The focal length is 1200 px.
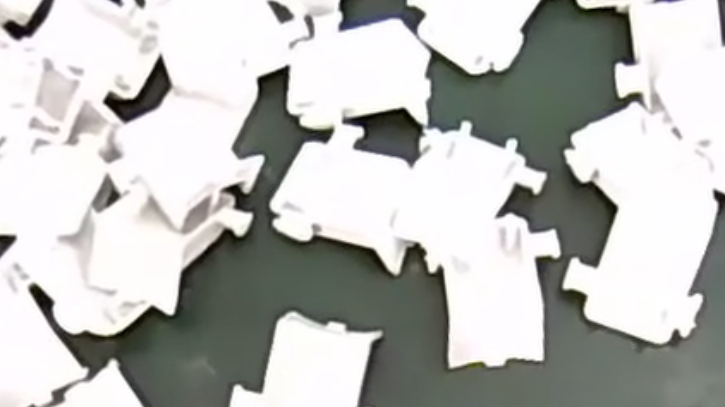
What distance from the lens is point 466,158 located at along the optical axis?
0.921 feet

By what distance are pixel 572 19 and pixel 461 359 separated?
0.092m

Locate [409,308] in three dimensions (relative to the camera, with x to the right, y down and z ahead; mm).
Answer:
(11, 24, 271)

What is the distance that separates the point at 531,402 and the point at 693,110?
80mm

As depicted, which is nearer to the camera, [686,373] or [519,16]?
[686,373]

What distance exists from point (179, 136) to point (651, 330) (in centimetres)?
11.9

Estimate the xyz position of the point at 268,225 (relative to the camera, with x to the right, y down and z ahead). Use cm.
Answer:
(-2.1, 0.5, 27.8)

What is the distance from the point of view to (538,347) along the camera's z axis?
0.265 metres

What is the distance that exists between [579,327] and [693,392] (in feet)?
0.094

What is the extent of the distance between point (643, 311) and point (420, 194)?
57 mm

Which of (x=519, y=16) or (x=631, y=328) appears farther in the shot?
(x=519, y=16)

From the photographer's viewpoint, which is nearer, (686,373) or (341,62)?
(686,373)

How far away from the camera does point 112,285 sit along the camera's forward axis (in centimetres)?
26.8

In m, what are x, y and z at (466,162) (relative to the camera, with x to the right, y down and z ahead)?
(0.024, -0.010, 0.281)

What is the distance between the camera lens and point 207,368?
0.270 m

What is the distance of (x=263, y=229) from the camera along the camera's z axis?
278 mm

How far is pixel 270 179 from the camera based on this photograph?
11.18 inches

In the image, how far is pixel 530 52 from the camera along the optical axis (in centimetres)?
29.5

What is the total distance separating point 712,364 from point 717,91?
0.214 feet

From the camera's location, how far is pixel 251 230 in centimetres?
27.8

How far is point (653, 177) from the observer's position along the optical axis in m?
0.274
